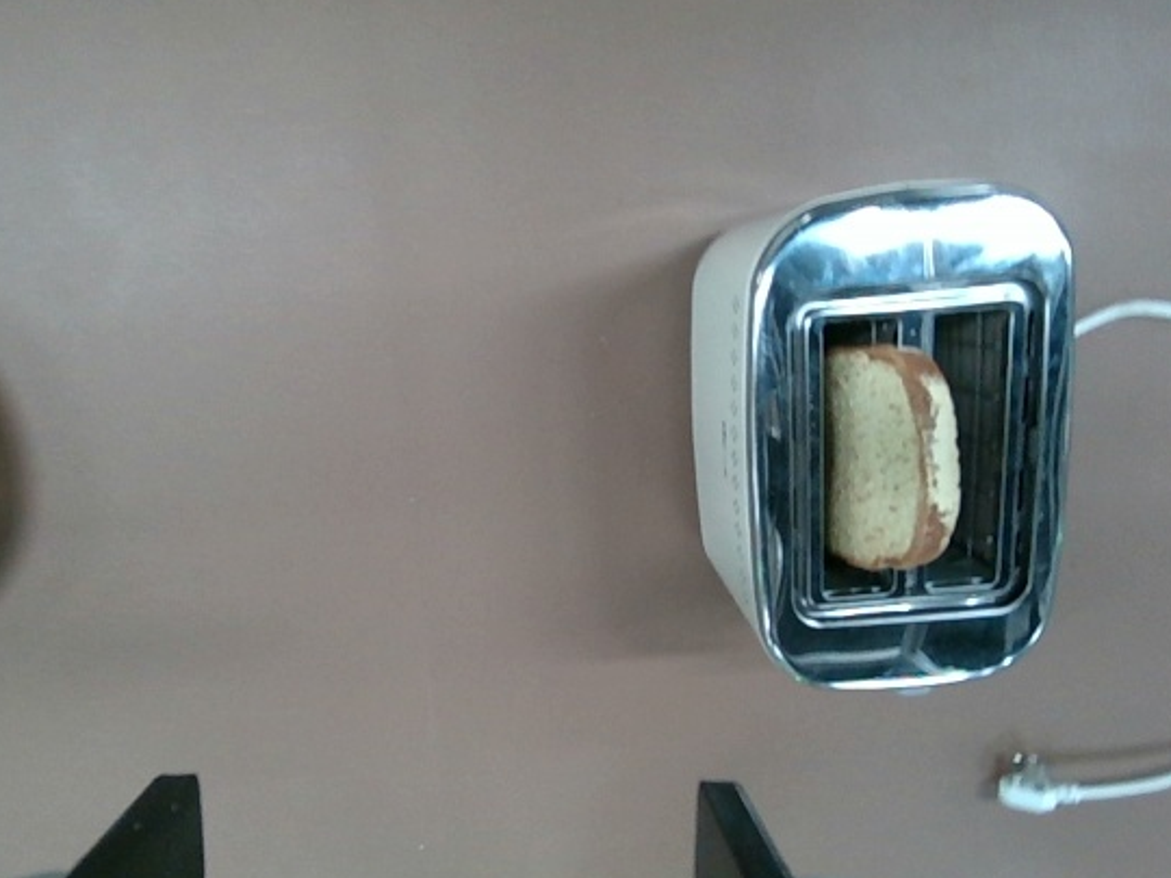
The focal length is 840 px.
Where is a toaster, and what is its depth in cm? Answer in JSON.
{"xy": [898, 252], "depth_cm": 37.9}
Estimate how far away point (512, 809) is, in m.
0.660
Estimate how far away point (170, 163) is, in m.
0.551
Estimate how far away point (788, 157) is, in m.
0.542
